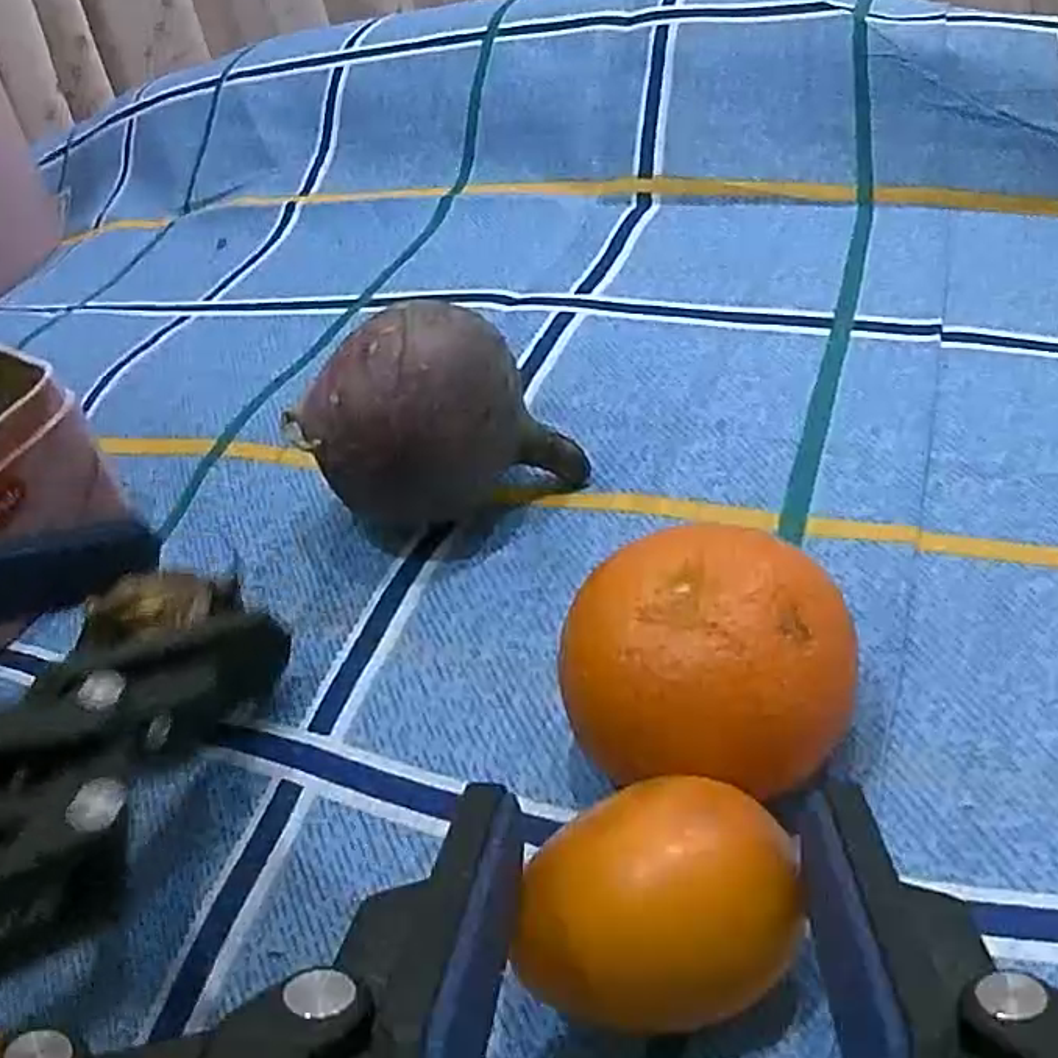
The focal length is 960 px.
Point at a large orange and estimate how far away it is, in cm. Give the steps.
Position in the image: (707, 648)
Edges: (560, 643), (855, 673)
Apparent span = √((855 - 560)² + (673 - 643)²) = 297 px
Physical span ≈ 4.5 cm
Distance from the camera = focal length · physical span / apparent span = 960 · 4.5 / 297 = 14.5 cm
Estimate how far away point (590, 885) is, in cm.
11.2
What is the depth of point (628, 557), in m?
0.152
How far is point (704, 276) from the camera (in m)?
0.274
